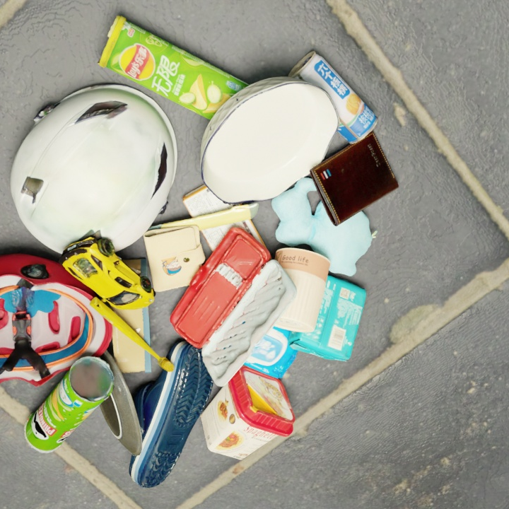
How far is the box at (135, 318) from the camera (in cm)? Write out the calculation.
Edges: (128, 259), (133, 373)
Actual size across the line of sight ≈ 17.7 cm
Size in the image = √((133 − 128)² + (373 − 259)²) = 114 px
Focal length ≈ 650 px
Depth = focal length × actual size ÷ size in the image = 650 × 17.7 ÷ 114 = 100.9 cm
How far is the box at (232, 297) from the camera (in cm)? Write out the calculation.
Edges: (267, 249), (192, 345)
Actual size across the line of sight ≈ 18.2 cm
Size in the image = √((267 − 192)² + (345 − 249)²) = 122 px
Depth = focal length × actual size ÷ size in the image = 650 × 18.2 ÷ 122 = 97.0 cm
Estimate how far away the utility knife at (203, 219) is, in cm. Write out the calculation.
Edges: (149, 231), (257, 205)
Actual size across the line of sight ≈ 16.5 cm
Size in the image = √((257 − 149)² + (231 − 205)²) = 111 px
Depth = focal length × actual size ÷ size in the image = 650 × 16.5 ÷ 111 = 96.6 cm
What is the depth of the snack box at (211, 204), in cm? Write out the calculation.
Edges: (182, 197), (263, 244)
Actual size across the line of sight ≈ 14.3 cm
Size in the image = √((263 − 182)² + (244 − 197)²) = 94 px
Depth = focal length × actual size ÷ size in the image = 650 × 14.3 ÷ 94 = 98.9 cm
